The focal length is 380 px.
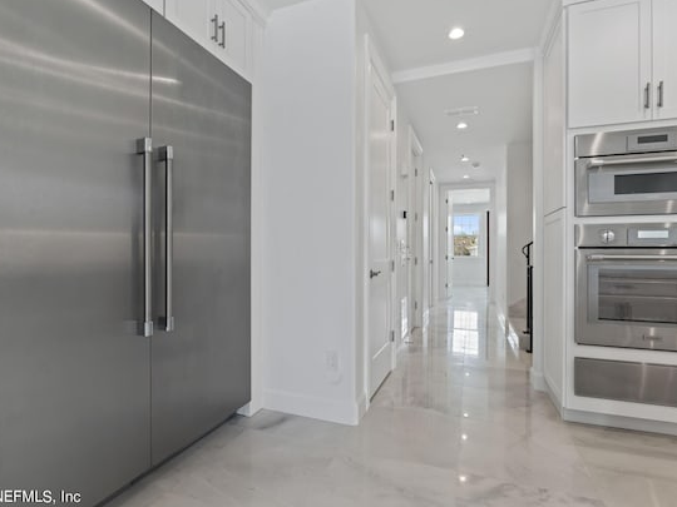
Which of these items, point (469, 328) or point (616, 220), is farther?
point (469, 328)

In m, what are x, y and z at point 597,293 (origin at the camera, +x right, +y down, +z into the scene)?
(1.55, 0.24, 2.24)

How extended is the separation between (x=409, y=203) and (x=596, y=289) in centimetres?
245

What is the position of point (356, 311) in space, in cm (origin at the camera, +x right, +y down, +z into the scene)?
(11, 36, 235)

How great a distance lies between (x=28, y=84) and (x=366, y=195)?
5.80 feet

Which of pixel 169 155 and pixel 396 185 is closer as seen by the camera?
pixel 169 155

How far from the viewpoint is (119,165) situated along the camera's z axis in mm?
1466

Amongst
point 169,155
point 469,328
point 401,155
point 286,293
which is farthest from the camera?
point 469,328

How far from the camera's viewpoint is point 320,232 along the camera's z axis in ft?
7.84

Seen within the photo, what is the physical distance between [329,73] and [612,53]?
1.66 metres

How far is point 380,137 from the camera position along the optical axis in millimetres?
2947

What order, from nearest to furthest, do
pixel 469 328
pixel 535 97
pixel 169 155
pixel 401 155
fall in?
1. pixel 169 155
2. pixel 535 97
3. pixel 401 155
4. pixel 469 328

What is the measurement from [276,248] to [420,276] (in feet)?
10.6

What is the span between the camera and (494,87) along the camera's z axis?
11.8 feet

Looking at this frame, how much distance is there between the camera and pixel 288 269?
247 cm

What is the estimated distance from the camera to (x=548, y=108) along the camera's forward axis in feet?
9.13

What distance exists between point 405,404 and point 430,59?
2817 millimetres

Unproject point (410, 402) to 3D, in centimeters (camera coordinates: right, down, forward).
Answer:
(51, 104, 263)

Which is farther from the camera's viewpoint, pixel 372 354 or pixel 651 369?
pixel 372 354

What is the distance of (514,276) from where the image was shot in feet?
17.5

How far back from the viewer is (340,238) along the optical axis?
2.34 meters

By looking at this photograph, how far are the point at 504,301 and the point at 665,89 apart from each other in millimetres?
3994

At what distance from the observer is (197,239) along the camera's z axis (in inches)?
74.2
